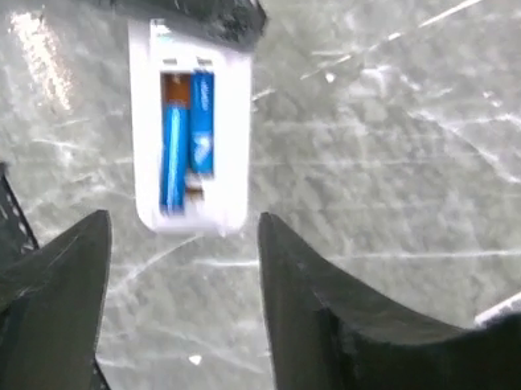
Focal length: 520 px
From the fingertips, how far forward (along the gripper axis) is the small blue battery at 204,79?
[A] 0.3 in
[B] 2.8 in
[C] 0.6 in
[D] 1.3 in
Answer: [B]
